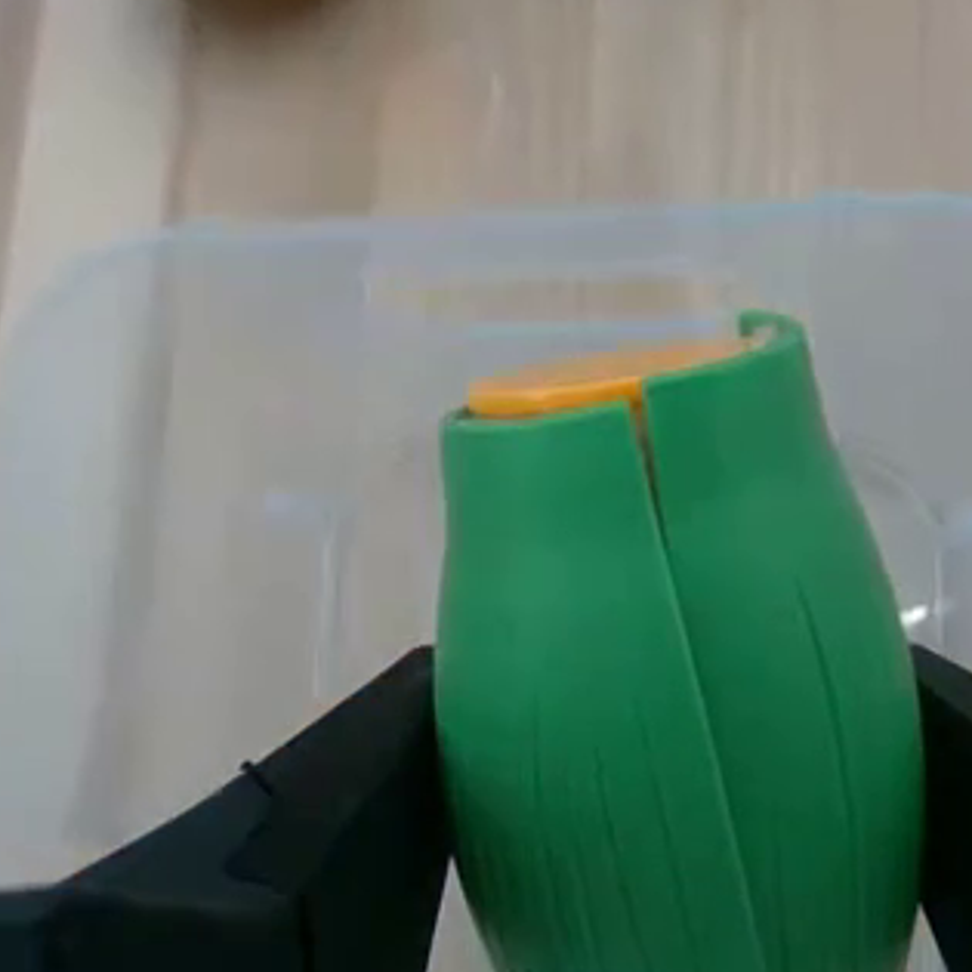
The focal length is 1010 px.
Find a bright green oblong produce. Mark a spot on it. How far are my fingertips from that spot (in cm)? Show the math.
Where the fingertips would meet: at (669, 685), depth ≈ 10.9 cm
Bright green oblong produce: at (680, 742), depth ≈ 7.3 cm
Forward = object depth - fingertip depth = 7.3 - 10.9 = -3.6 cm
Right of the fingertips ≈ -0.3 cm
Down from the fingertips ≈ -0.2 cm
Distance = sqrt(forward^2 + right^2 + down^2) = sqrt((-3.6)^2 + (-0.3)^2 + (-0.2)^2) = 3.6 cm
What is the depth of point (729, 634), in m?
0.07
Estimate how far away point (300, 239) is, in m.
0.22
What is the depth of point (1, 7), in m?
0.25
